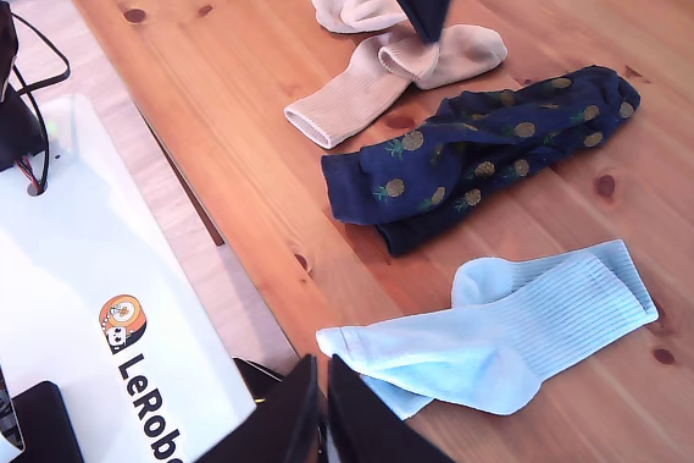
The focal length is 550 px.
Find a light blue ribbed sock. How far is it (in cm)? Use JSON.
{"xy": [484, 357], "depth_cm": 37.4}
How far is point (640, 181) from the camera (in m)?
0.47
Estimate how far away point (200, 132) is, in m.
0.56
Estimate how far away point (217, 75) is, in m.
0.59
